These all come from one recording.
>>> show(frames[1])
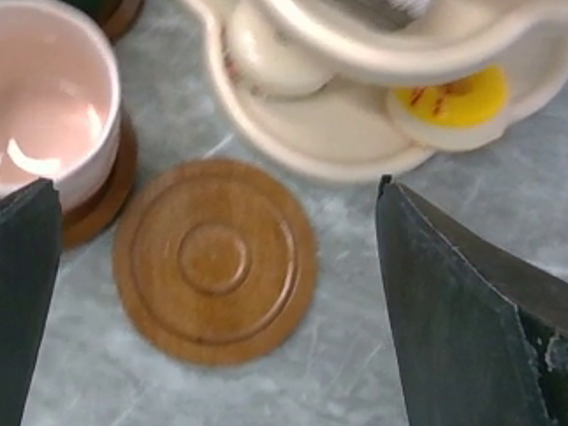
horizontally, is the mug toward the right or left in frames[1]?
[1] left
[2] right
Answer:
1
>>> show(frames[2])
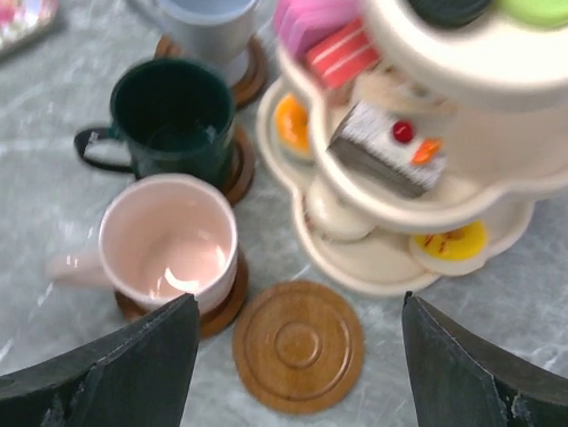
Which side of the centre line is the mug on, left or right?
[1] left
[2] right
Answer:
1
